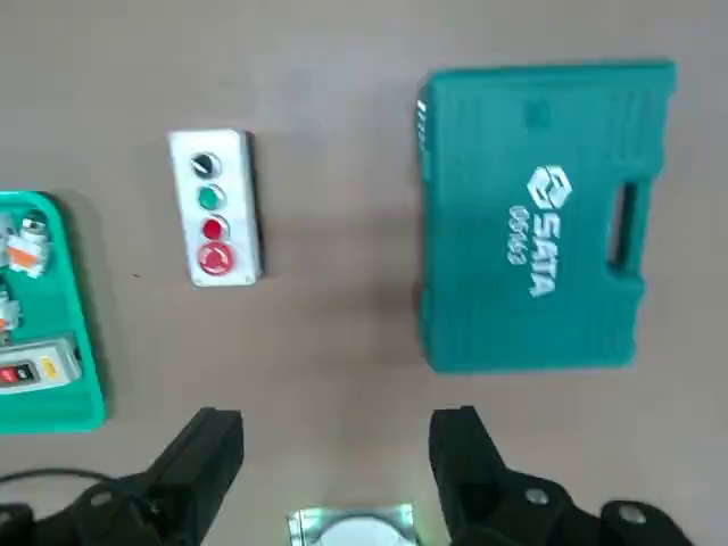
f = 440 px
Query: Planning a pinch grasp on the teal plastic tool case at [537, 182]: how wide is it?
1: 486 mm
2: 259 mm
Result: 2
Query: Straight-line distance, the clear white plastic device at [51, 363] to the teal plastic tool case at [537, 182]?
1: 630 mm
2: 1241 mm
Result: 1
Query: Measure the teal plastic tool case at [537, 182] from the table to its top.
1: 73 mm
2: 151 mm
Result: 1
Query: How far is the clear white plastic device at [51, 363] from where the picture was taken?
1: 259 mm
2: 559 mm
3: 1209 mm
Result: 2
